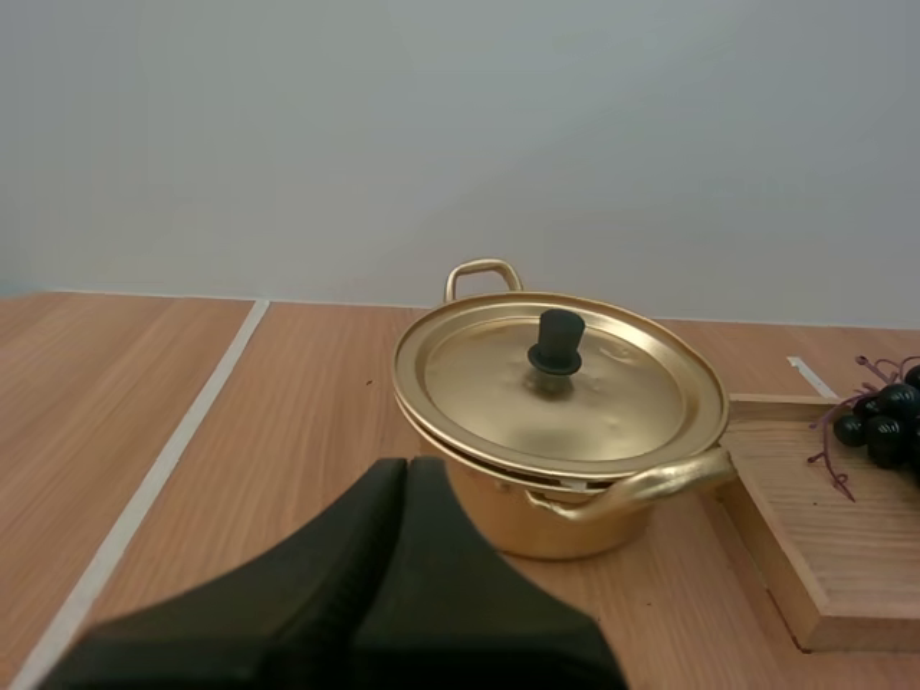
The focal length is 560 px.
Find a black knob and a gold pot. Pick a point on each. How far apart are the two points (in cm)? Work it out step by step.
Black knob: pixel (554, 355), depth ≈ 27.9 cm
Gold pot: pixel (572, 410), depth ≈ 25.9 cm
Offset across the image ≈ 2.5 cm
Depth offset = 27.9 − 25.9 = 2.0 cm
Straight-line distance = √(offset across the image² + depth offset²) = √(2.5² + 2.0²) = 3.2 cm
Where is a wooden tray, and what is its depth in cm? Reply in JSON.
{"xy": [838, 559], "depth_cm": 27.4}
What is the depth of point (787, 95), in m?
0.410
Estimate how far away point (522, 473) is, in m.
0.226
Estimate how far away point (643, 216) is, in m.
0.457
